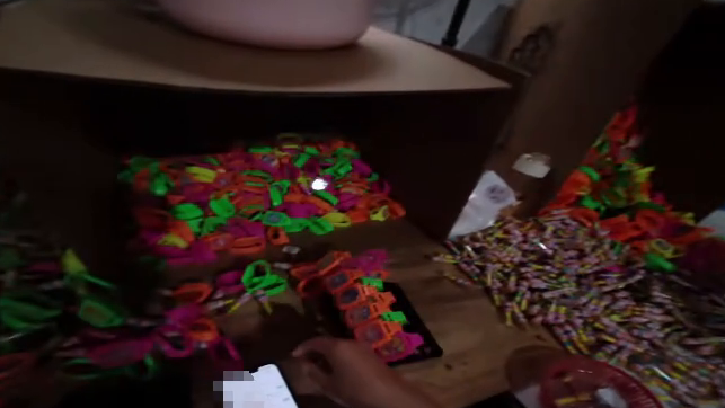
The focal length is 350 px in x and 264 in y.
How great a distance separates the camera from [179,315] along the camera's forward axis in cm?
42.8

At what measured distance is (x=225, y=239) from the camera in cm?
59.5

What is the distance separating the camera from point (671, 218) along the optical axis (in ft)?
2.516

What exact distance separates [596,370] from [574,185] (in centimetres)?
48.4

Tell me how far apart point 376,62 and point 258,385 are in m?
0.557

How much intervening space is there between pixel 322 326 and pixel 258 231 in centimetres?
27.0

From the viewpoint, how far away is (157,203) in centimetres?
60.8

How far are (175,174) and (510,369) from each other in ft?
2.316

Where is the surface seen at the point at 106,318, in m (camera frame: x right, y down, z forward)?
(-0.303, 0.178, 0.386)

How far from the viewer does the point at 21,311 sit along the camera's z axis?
0.376 meters

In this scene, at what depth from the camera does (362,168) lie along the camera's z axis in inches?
33.60

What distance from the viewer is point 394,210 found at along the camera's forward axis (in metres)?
0.772

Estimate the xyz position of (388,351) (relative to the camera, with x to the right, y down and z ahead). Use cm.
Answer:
(2.7, 20.9, 34.7)

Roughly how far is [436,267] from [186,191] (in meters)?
0.488

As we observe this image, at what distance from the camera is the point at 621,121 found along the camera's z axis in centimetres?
101.4

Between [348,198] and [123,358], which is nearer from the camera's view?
[123,358]

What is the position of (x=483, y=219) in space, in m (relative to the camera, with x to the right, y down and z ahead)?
(0.231, 0.044, 0.689)

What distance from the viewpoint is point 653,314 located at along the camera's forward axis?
1.812 ft

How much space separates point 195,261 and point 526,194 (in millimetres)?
688
